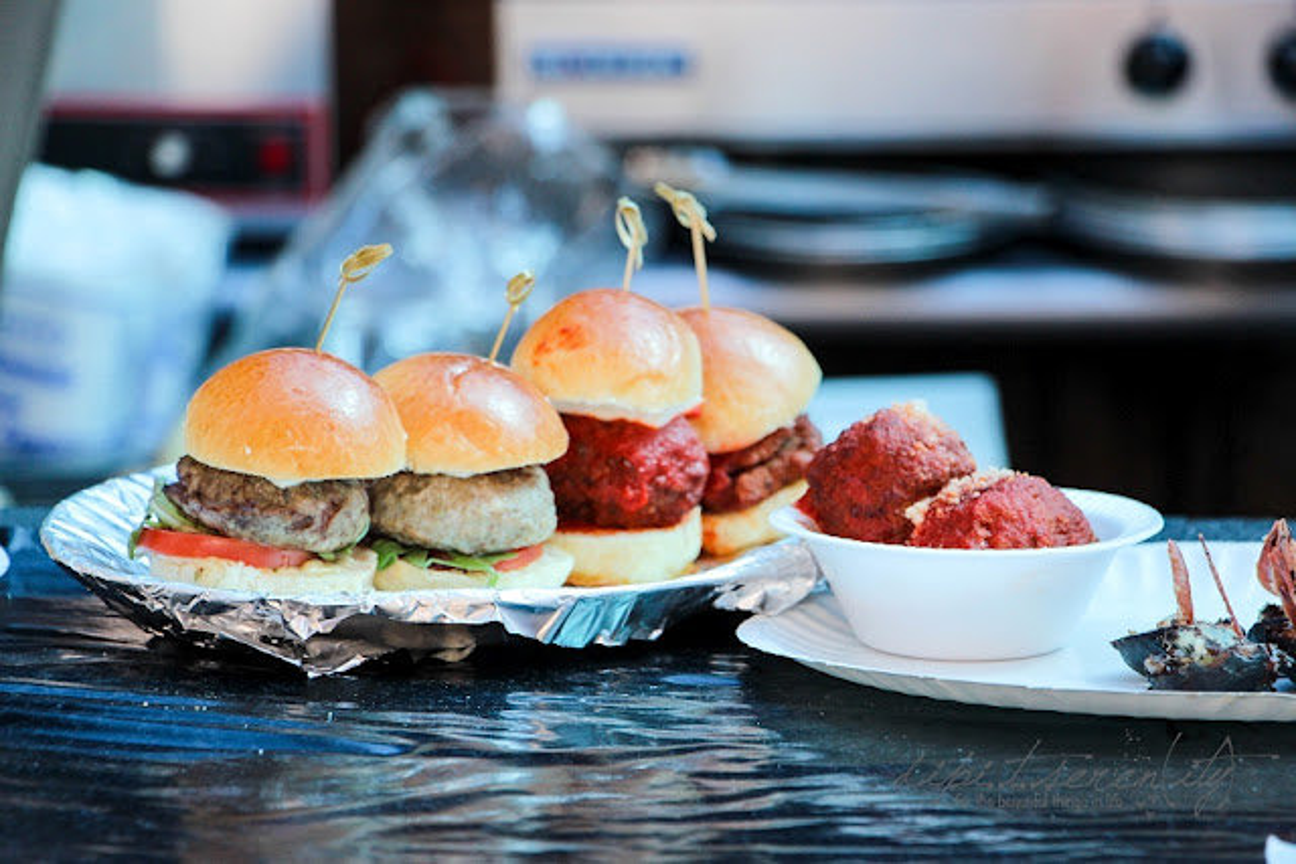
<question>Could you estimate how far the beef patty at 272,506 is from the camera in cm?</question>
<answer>85.5</answer>
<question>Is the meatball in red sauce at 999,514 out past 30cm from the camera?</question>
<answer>yes</answer>
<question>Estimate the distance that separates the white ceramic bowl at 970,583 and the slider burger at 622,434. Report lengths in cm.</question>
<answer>15.5</answer>
